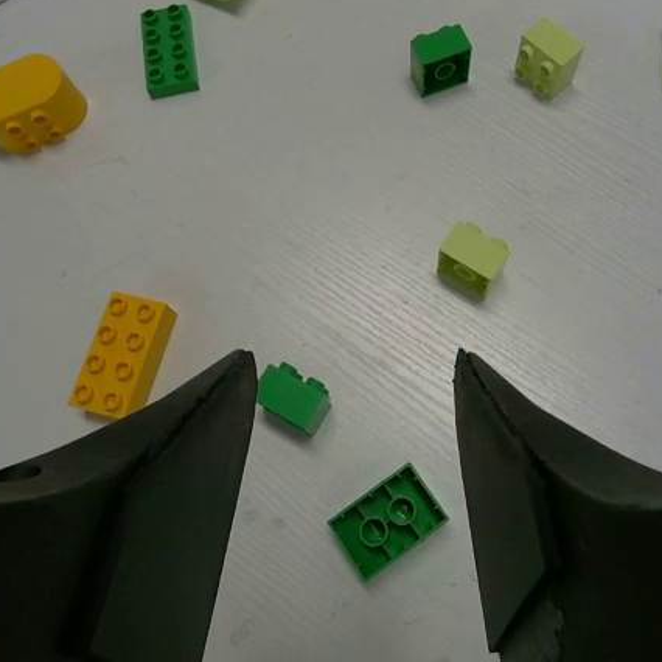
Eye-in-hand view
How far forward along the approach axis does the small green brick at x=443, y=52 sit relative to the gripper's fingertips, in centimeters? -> Around 25.1 centimeters to go.
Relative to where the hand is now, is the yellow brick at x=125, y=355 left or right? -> Left, judging by the image.
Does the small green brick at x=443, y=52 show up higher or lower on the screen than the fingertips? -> In the picture, the small green brick at x=443, y=52 appears higher than the fingertips.
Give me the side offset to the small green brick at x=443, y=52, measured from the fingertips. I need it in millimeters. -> 42 millimeters to the right.
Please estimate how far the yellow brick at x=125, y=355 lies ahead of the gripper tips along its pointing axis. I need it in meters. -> 0.094 meters or so.
